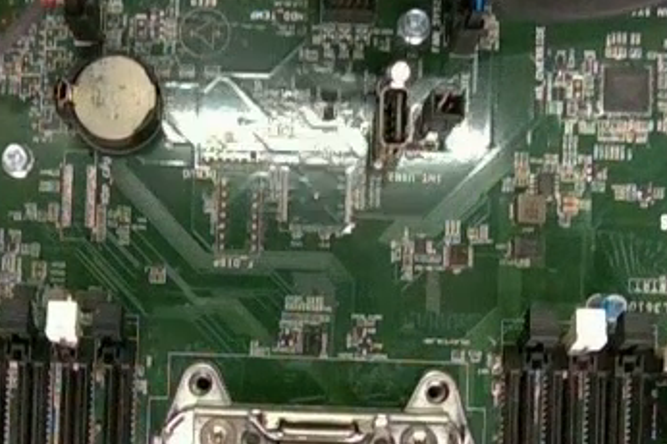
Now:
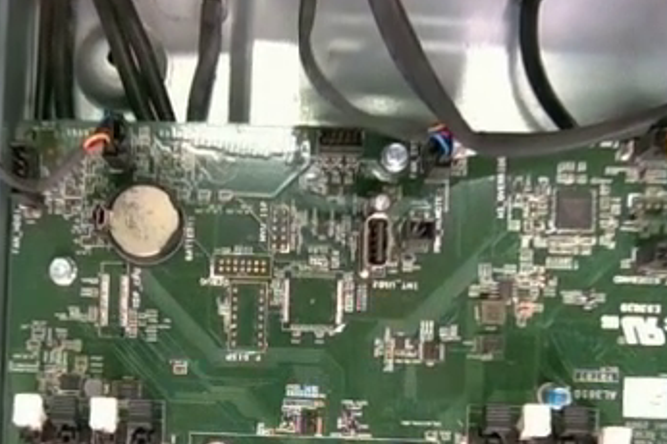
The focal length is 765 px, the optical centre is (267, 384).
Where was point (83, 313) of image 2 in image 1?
[42, 211]
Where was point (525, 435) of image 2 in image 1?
[576, 347]
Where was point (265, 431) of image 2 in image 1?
[259, 351]
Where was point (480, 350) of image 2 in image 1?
[516, 255]
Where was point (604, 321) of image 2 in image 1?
[663, 221]
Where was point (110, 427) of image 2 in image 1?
[71, 339]
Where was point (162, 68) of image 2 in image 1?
out of view
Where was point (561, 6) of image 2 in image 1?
out of view
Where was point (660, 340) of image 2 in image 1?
out of view
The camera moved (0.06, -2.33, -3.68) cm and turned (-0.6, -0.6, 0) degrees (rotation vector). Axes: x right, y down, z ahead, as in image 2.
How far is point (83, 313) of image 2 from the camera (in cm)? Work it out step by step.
In image 1: (42, 211)
Lens distortion: small
With the camera's turn undone = (42, 211) rotated by (0.6, 0.6, 0) degrees = (50, 203)
Disparity in y = 203 - 313 = -110 px
Pixels from centre = 203 - 384 = -181 px
Depth = (focal length * move down - pixels from centre * move ahead) / disparity = (765 * (-2.33) - (-181) * (-3.68)) / (-110) = (-1782.45 - 666.08) / (-110) = -2448.53 / (-110) = 22.3 cm
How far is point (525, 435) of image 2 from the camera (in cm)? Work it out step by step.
In image 1: (576, 347)
Lens distortion: small
With the camera's turn undone = (576, 347) rotated by (0.6, 0.6, 0) degrees = (586, 339)
Disparity in y = 339 - 435 = -96 px
Pixels from centre = 339 - 384 = -45 px
Depth = (focal length * move down - pixels from centre * move ahead) / disparity = (765 * (-2.33) - (-45) * (-3.68)) / (-96) = (-1782.45 - 165.6) / (-96) = -1948.05 / (-96) = 20.3 cm
